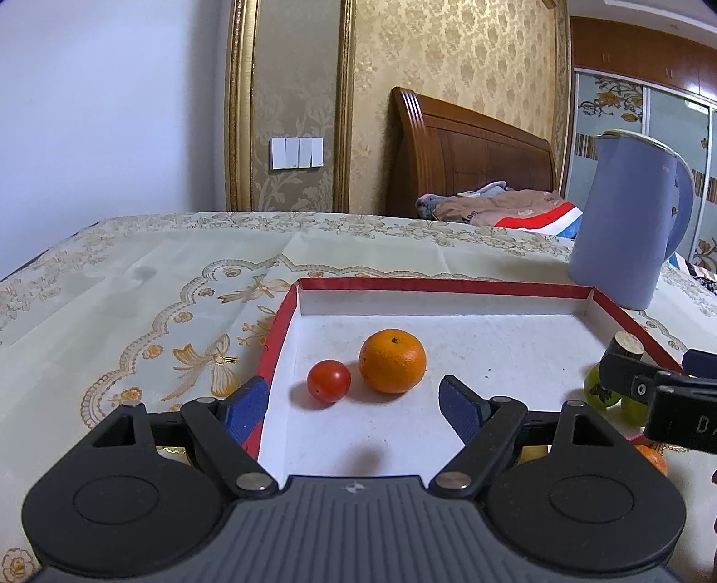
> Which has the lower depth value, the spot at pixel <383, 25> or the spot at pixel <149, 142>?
the spot at pixel <149, 142>
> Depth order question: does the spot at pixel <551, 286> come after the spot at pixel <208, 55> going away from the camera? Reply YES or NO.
NO
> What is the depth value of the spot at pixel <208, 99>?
~29.6 inches
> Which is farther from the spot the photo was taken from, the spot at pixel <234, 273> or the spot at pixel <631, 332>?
the spot at pixel <234, 273>
